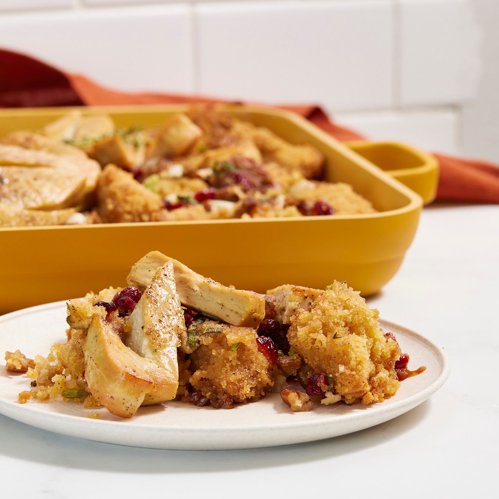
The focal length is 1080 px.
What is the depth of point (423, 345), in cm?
55.1
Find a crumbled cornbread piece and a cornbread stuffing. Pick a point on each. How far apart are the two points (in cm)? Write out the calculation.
Crumbled cornbread piece: pixel (346, 345), depth ≈ 50.8 cm
Cornbread stuffing: pixel (215, 347), depth ≈ 51.6 cm
Gap in the image plane ≈ 6.2 cm
Depth gap = 51.6 - 50.8 = 0.8 cm
Total distance = √(gap in the image plane² + depth gap²) = √(6.2² + 0.8²) = 6.3 cm
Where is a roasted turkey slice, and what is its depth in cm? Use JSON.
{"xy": [203, 292], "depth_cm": 52.6}
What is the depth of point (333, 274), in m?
0.65
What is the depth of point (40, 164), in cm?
72.9
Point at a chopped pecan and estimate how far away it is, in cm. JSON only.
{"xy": [297, 400], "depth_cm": 49.8}
